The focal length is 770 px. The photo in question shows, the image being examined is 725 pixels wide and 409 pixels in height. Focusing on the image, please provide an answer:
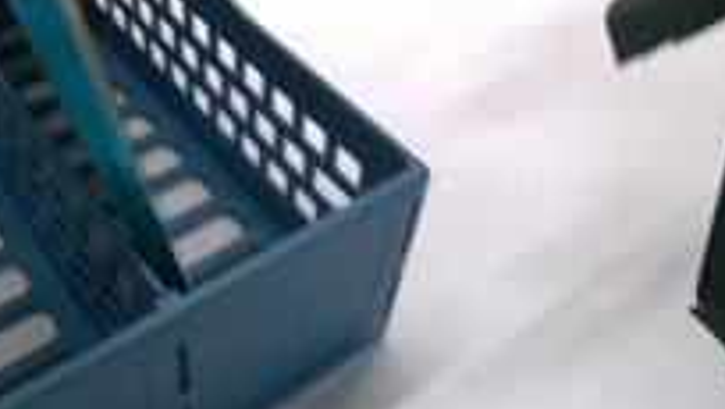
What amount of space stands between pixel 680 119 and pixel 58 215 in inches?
11.81

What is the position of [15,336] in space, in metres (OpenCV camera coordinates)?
(-0.123, 0.047, 0.264)

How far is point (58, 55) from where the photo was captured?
0.146 metres

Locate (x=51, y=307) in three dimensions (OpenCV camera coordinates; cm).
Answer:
(-11.4, 3.8, 27.4)

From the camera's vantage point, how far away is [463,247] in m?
0.321

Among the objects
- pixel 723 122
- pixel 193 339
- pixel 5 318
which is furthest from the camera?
pixel 723 122

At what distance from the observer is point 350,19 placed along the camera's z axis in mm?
417

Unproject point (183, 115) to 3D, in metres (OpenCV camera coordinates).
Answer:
(-0.081, -0.040, 0.337)

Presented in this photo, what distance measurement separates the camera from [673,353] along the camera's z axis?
0.301 m

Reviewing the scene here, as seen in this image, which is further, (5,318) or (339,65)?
(339,65)

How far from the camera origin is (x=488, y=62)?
0.407 meters

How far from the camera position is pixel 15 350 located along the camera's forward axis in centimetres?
26.1

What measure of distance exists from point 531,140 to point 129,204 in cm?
23.4

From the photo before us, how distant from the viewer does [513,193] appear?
0.345 metres

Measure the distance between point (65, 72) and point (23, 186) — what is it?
13.3 cm

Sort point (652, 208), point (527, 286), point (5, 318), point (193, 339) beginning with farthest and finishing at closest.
1. point (652, 208)
2. point (527, 286)
3. point (5, 318)
4. point (193, 339)

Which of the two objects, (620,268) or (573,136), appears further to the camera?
(573,136)

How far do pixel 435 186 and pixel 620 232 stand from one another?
3.09 inches

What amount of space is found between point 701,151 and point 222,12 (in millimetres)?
240

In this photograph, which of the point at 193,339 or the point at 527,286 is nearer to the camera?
the point at 193,339

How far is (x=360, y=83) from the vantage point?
0.383 m

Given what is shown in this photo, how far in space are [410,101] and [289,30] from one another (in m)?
0.079

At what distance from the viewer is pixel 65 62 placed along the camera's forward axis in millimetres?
147
